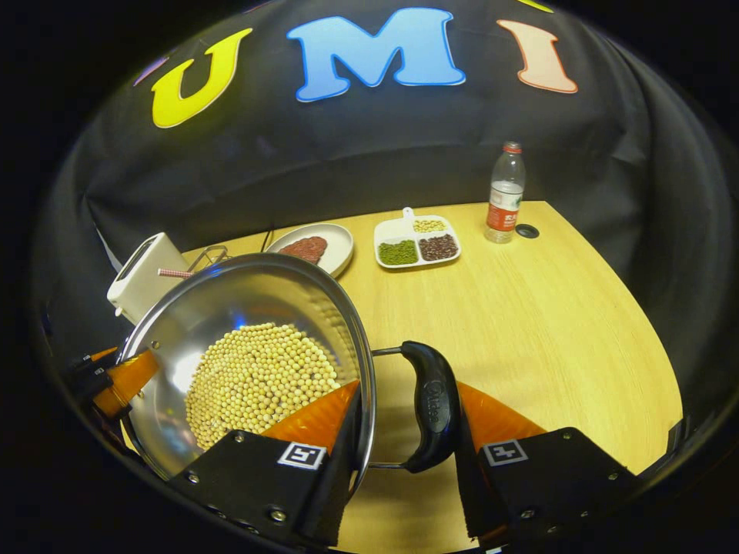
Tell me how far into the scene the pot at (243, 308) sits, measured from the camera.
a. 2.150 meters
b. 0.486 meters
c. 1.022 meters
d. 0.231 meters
d
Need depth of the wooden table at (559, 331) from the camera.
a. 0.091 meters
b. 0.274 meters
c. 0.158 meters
b
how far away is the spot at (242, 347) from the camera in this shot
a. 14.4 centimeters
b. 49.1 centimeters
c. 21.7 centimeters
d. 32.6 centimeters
c
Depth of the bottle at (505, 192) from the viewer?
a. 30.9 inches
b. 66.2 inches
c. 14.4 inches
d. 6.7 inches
c
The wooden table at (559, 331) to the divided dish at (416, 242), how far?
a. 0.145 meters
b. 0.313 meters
b
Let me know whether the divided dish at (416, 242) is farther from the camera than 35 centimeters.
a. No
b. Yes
b
